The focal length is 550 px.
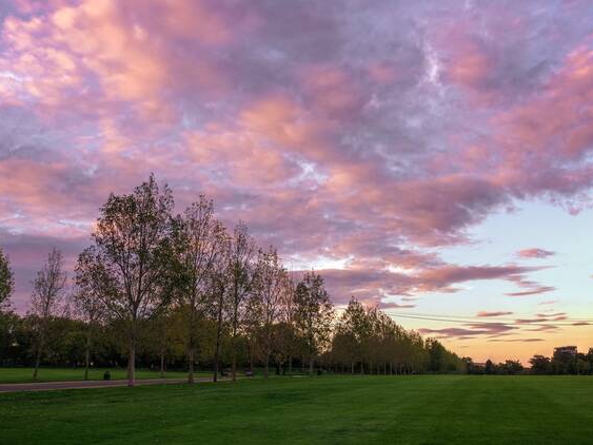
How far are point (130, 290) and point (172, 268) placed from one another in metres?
4.42

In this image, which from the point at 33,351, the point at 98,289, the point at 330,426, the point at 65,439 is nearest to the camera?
the point at 65,439

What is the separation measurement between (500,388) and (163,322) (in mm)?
37188

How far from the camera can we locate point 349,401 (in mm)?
33560

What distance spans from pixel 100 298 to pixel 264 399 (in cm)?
2294

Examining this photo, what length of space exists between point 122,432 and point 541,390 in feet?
127

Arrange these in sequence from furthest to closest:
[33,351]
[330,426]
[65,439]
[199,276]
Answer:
[33,351], [199,276], [330,426], [65,439]

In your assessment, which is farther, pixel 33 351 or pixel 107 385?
pixel 33 351

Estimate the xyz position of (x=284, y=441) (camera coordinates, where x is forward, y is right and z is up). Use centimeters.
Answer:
(1708, -37, -685)

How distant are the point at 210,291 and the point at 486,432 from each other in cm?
4364

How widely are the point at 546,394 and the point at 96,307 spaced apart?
42882mm

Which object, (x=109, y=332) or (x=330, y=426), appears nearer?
(x=330, y=426)

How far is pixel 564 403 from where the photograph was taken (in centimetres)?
3272

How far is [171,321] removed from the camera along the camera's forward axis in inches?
2772

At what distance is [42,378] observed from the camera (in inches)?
2627

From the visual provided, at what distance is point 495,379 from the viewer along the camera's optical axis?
261ft

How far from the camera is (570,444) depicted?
1713 centimetres

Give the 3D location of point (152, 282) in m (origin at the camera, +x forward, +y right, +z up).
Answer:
(49.97, -13.38, -5.52)

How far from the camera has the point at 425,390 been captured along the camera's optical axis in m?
45.5

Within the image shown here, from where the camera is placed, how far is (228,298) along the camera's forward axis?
64596mm

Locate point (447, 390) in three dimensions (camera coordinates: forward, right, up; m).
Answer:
(45.53, 12.40, -13.88)

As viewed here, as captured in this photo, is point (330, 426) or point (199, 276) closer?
point (330, 426)

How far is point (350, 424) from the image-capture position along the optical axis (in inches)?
856
